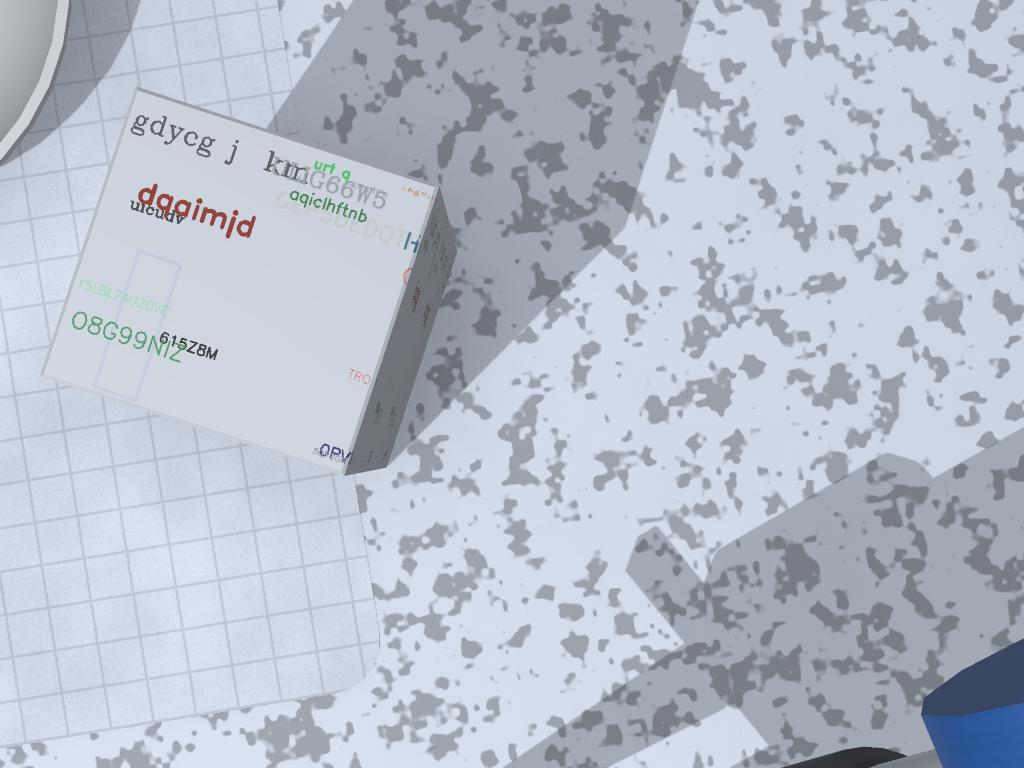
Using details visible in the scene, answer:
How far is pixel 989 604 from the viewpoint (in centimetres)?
71.1

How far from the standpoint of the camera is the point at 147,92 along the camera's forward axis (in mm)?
528

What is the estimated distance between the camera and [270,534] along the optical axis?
711 mm

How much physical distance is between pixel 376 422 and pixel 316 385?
0.191 ft

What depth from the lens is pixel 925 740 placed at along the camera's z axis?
71.0cm

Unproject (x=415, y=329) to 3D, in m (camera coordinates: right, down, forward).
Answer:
(-0.025, -0.014, 0.622)

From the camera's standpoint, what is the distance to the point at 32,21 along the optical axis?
695mm

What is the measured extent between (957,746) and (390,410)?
0.872 feet

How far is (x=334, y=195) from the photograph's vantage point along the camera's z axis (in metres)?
0.53

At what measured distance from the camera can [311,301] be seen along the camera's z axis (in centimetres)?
52.7

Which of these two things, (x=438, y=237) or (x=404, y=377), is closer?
(x=438, y=237)

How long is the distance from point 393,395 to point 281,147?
0.11 metres

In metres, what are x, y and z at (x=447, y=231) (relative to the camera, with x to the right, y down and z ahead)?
(-0.016, -0.039, 0.622)

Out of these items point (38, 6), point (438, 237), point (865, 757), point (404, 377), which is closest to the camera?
point (865, 757)

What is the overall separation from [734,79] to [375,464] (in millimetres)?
166

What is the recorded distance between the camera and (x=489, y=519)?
71.1 centimetres
